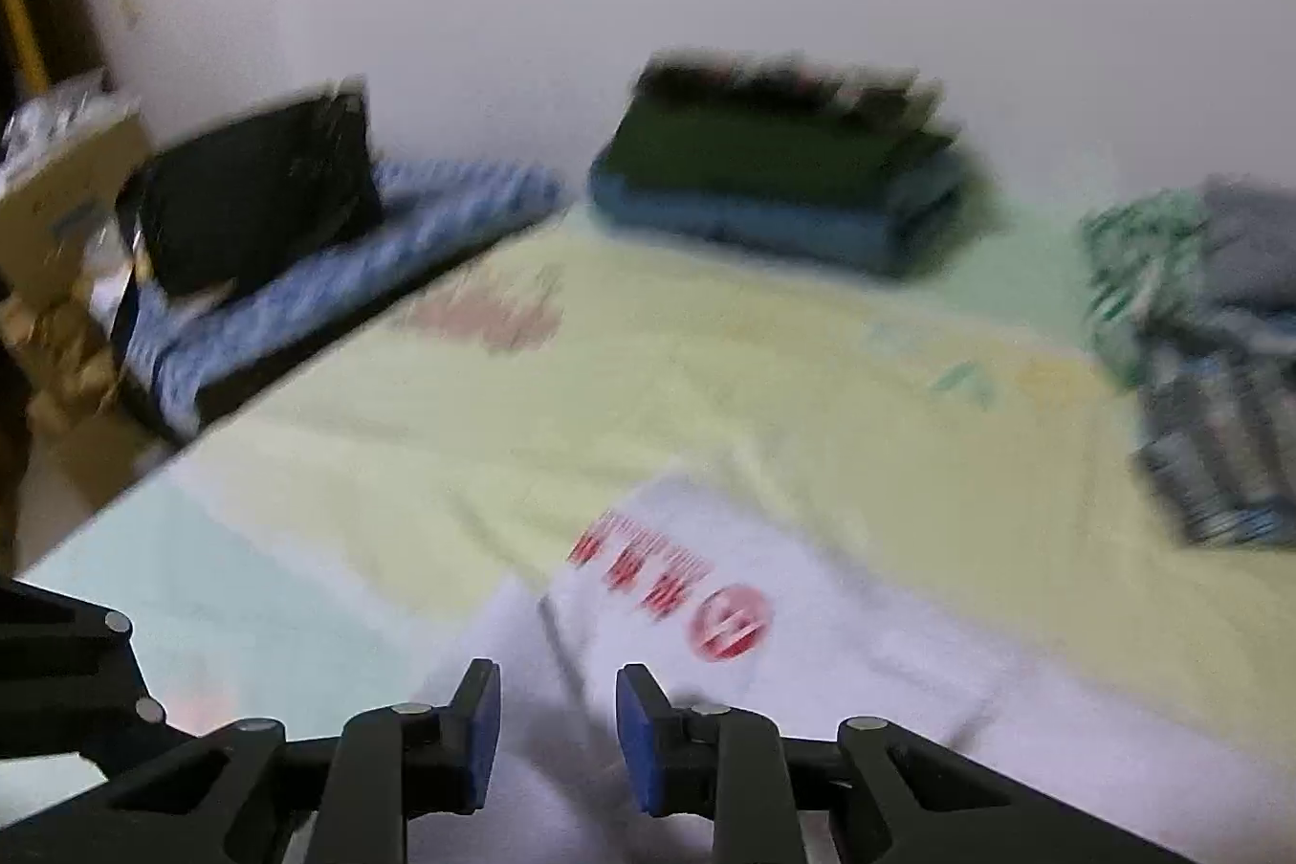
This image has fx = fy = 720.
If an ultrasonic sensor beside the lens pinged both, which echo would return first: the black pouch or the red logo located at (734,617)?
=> the red logo
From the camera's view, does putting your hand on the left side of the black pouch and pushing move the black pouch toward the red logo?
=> yes
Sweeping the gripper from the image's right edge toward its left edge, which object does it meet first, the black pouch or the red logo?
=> the red logo
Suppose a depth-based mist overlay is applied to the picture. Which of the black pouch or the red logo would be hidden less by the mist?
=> the red logo
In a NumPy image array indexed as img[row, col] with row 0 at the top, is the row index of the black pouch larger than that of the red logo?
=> no
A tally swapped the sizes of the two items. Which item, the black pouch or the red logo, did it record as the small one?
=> the black pouch
